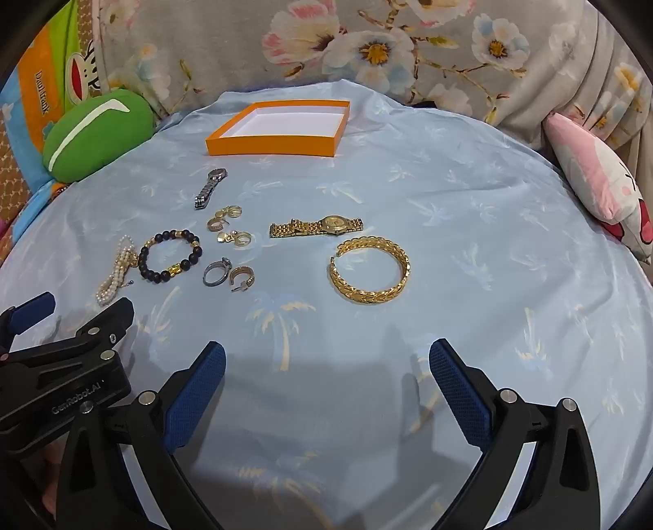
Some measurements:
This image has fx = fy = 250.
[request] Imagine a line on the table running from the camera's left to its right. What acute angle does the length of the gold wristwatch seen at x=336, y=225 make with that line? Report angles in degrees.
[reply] 3
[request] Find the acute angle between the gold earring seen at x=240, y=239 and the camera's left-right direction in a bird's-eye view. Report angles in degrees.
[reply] 1
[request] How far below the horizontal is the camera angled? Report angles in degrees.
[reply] 46
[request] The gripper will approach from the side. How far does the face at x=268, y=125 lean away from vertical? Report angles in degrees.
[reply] 83
